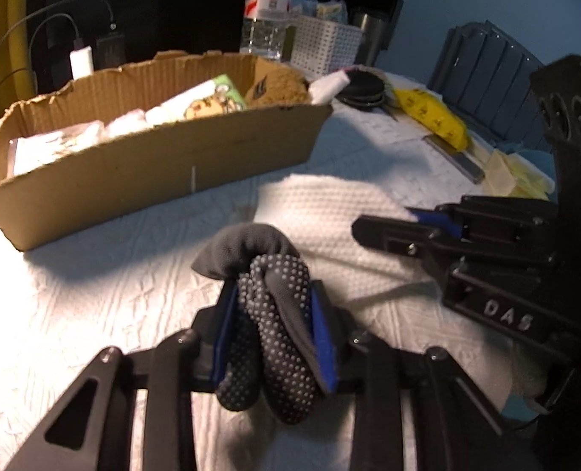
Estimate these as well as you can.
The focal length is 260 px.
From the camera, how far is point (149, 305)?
roughly 12.3 cm
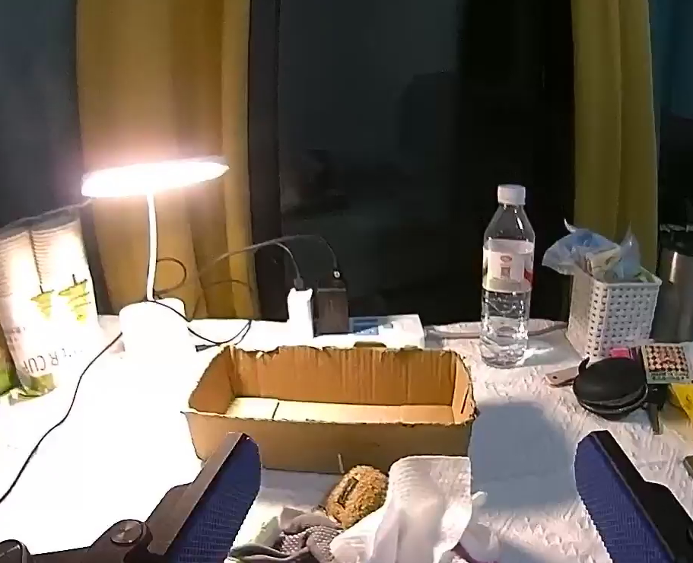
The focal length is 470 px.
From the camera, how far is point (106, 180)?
roughly 40.4 cm
